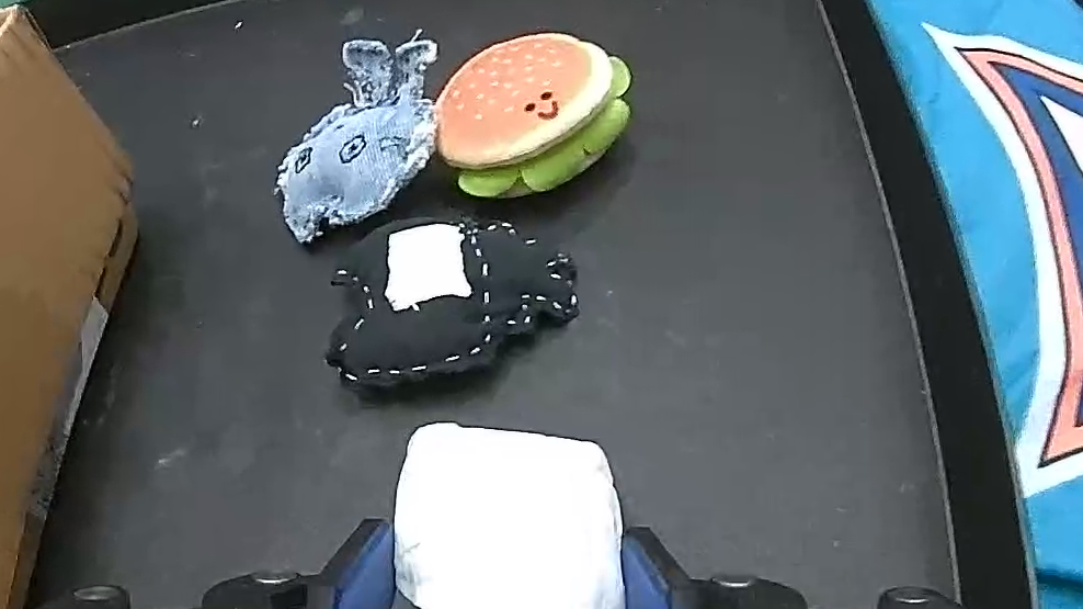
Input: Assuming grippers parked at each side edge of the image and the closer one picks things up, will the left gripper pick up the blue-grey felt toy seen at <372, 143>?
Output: yes
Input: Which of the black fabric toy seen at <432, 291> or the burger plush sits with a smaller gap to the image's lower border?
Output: the black fabric toy
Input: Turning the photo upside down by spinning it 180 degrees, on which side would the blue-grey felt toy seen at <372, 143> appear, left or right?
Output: right
